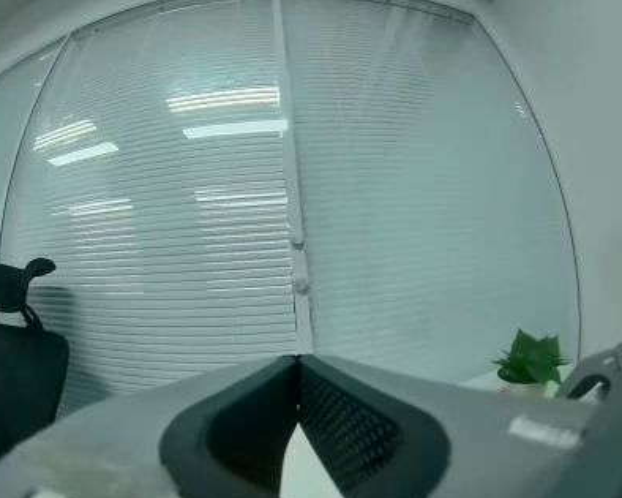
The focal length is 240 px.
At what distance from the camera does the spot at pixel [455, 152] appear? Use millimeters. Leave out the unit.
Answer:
666
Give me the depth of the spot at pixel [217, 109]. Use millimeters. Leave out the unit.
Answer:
583
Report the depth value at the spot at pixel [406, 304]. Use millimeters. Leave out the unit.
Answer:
598
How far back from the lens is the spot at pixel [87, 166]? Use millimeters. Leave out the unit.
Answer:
519
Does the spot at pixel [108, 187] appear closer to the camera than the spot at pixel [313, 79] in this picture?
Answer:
yep
